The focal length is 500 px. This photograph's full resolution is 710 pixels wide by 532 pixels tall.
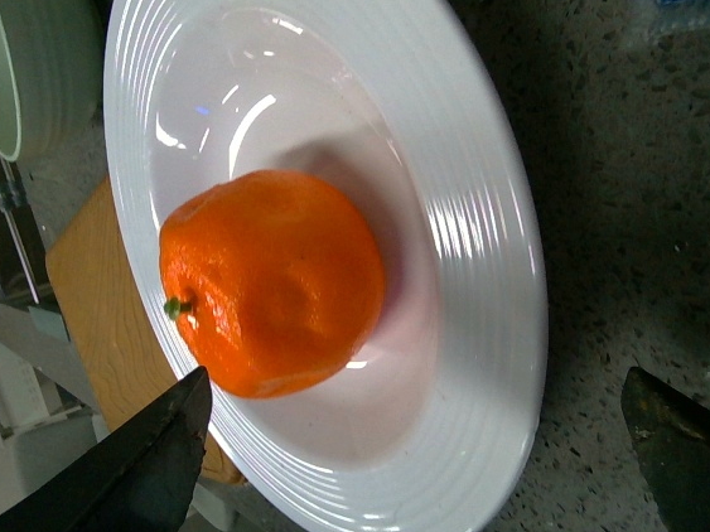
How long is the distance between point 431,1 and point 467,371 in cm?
8.0

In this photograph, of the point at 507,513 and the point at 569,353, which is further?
the point at 507,513

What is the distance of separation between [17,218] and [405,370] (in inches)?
27.48

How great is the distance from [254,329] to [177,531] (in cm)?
5.4

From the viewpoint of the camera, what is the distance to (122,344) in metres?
0.387

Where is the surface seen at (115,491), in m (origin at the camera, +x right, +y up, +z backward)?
(-0.033, -0.031, -0.068)

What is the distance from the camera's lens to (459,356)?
0.120 meters

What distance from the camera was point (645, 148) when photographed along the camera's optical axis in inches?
4.19

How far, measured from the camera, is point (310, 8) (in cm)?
12.2

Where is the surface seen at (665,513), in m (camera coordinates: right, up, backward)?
(0.056, -0.045, -0.088)

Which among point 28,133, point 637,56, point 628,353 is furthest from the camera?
point 28,133

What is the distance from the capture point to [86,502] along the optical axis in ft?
0.213

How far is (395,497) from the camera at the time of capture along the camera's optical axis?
6.05 inches

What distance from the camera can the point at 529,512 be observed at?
16.2 centimetres

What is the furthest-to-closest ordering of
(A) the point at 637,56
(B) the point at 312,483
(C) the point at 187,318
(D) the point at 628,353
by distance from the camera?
(B) the point at 312,483
(C) the point at 187,318
(D) the point at 628,353
(A) the point at 637,56

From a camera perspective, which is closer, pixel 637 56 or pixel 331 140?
pixel 637 56

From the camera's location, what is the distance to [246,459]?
0.221 metres

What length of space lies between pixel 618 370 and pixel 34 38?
0.904ft

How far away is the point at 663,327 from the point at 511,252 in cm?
4.7

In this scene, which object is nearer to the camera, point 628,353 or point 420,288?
point 628,353

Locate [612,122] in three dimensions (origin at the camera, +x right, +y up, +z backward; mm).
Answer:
(57, 32, -110)

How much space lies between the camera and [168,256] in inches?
5.94

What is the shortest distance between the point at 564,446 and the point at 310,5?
13.9 centimetres
